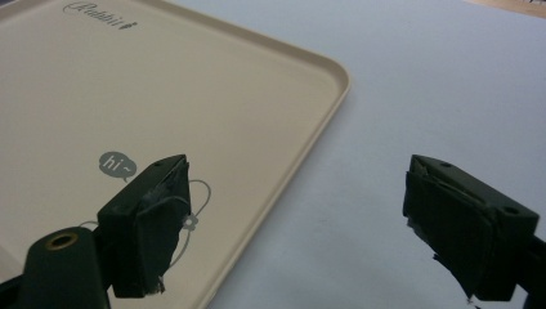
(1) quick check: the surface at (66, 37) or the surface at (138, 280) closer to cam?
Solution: The surface at (138, 280) is in front.
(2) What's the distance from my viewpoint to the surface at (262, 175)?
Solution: I'd estimate 19.6 cm.
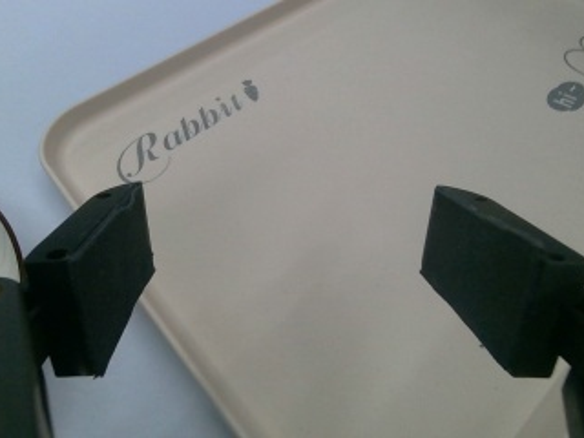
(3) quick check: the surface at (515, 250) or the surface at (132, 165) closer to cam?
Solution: The surface at (515, 250) is in front.
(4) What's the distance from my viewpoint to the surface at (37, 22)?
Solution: I'd estimate 28.2 cm.
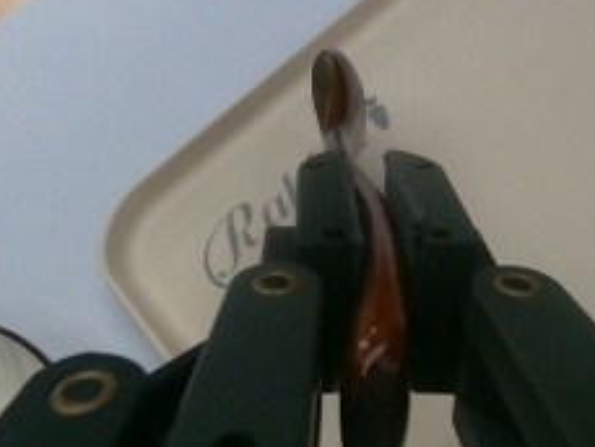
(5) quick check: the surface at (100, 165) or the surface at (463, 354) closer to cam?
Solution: The surface at (463, 354) is in front.
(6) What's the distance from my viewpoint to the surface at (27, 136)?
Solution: I'd estimate 29.8 cm.
